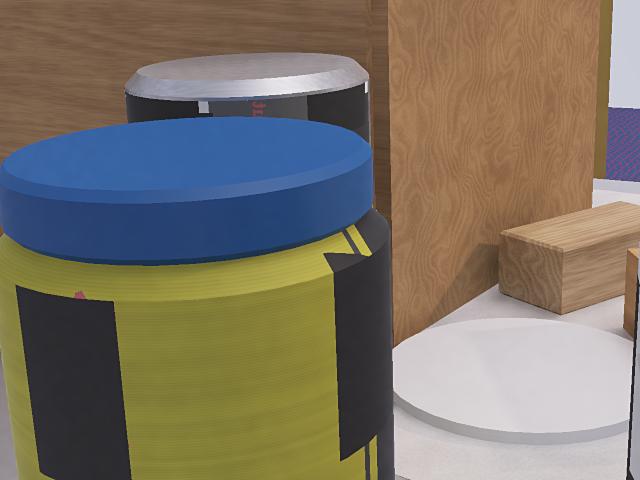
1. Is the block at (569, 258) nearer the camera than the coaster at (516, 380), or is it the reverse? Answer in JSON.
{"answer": "coaster"}
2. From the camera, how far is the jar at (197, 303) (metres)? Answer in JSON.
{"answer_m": 0.191}
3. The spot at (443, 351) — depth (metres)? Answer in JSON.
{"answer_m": 0.362}
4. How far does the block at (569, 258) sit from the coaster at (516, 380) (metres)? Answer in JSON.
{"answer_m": 0.078}
